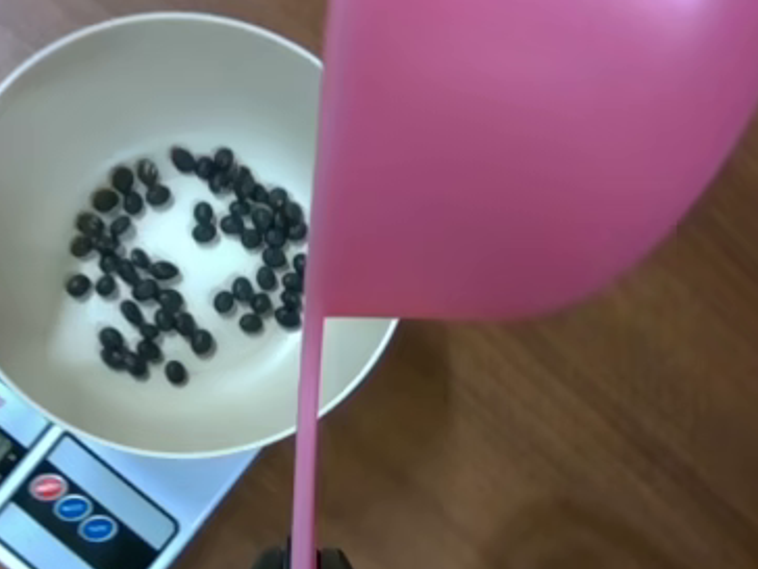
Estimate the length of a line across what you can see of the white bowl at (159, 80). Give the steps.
Real size ≈ 16.0 cm
Opposite edges: (110, 441), (141, 15)
Size in pixels = √((141 - 110)² + (441 - 15)²) = 427 px
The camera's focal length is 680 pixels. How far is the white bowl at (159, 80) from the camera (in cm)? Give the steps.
Distance from the camera = focal length · real size / size in pixels = 680 · 16.0 / 427 = 25.5 cm
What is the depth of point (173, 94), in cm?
28.8
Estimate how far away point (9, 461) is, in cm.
29.6
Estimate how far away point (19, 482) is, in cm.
29.5
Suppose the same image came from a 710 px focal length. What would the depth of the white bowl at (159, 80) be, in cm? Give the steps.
Distance from the camera = focal length · real size / size in pixels = 710 · 16.0 / 427 = 26.6 cm
